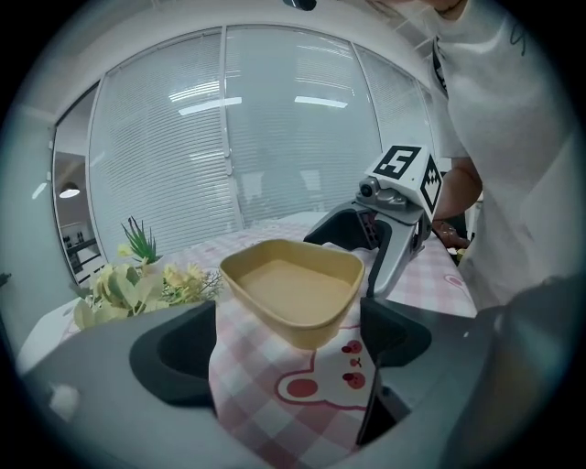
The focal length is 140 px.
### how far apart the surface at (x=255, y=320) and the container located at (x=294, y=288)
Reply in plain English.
Best guess: 6.5 centimetres.

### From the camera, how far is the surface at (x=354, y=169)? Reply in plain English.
Maybe 87.0 centimetres.

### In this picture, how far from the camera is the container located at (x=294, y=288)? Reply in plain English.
17.6 centimetres from the camera.

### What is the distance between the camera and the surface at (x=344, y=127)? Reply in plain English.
Somewhere near 77.7 centimetres.

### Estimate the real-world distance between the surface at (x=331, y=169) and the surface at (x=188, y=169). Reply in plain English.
Looks like 85.1 centimetres.

